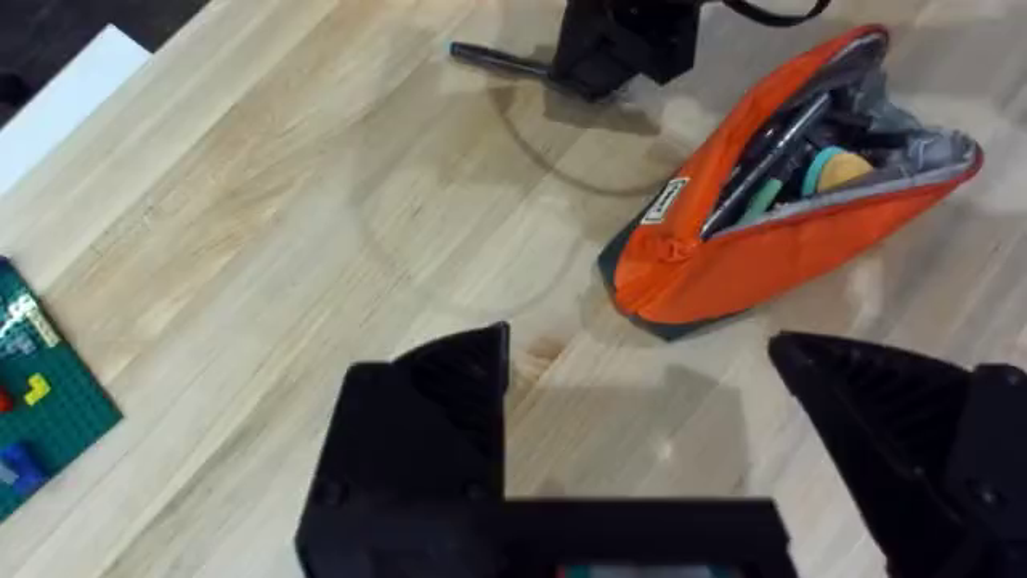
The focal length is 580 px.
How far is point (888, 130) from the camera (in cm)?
38.4
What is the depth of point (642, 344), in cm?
39.6
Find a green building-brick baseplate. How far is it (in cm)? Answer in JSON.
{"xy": [58, 426], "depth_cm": 39.7}
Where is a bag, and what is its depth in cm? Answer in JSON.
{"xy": [708, 256], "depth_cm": 32.4}
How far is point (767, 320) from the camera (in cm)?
39.6
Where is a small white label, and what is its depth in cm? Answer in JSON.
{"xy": [653, 215], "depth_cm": 37.3}
